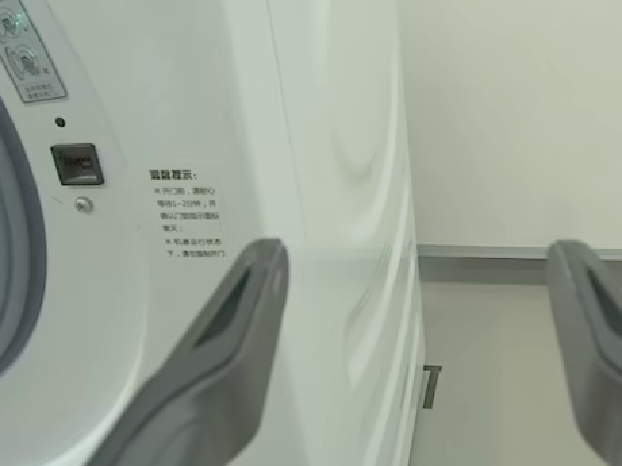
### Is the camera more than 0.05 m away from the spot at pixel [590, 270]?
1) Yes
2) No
1) Yes

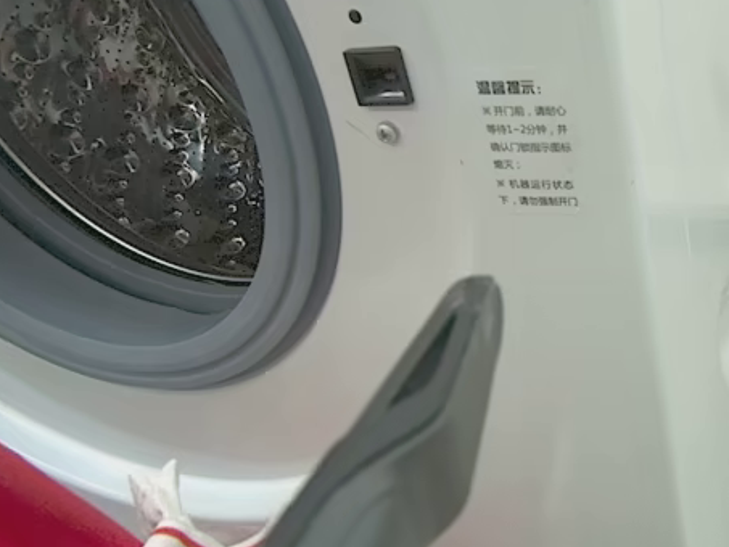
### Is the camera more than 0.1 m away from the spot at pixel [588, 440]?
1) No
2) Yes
2) Yes

